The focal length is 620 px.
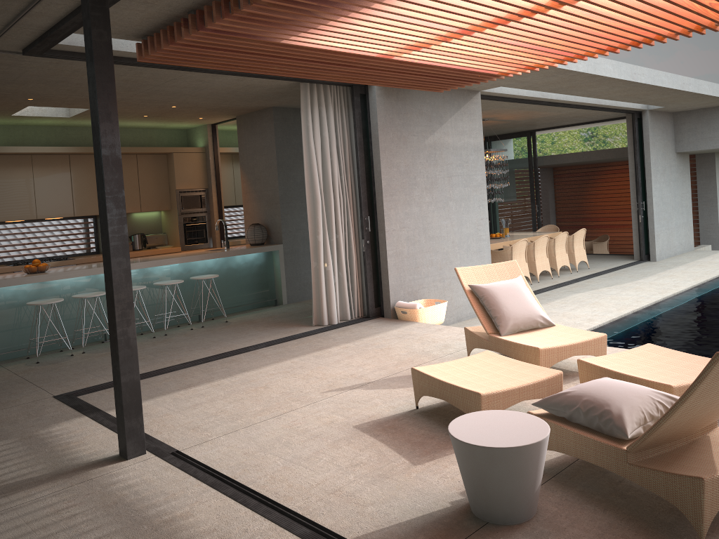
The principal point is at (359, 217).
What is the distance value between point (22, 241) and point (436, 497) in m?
8.41

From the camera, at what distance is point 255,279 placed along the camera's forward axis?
911 centimetres

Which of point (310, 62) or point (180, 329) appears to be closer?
point (310, 62)

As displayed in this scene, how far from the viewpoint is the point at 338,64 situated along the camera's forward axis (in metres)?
5.83

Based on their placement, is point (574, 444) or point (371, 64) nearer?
point (574, 444)

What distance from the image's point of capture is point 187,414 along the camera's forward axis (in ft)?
15.3

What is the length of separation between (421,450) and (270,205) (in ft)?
20.3

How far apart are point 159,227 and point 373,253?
15.3ft

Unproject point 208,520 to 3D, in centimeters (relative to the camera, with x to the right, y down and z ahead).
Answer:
(-73, 147, 301)

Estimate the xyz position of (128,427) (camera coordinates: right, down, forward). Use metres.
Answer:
(-1.43, 1.29, 3.82)

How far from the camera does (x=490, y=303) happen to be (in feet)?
17.7

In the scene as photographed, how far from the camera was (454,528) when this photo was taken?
2.82m

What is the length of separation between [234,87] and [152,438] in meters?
4.54

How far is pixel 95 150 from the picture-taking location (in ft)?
12.5

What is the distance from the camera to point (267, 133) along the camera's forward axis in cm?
933

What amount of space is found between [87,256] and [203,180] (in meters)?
2.23

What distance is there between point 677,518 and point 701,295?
760 centimetres

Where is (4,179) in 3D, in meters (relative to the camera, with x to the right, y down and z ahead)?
(-5.02, -0.54, 8.77)

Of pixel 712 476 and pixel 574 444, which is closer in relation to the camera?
pixel 712 476

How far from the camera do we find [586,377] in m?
4.28

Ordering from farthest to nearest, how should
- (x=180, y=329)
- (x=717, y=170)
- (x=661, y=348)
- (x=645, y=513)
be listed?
1. (x=717, y=170)
2. (x=180, y=329)
3. (x=661, y=348)
4. (x=645, y=513)

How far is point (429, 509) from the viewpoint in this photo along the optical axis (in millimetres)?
3009

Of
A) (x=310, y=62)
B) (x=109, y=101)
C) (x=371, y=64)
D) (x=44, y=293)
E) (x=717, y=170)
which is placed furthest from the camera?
(x=717, y=170)
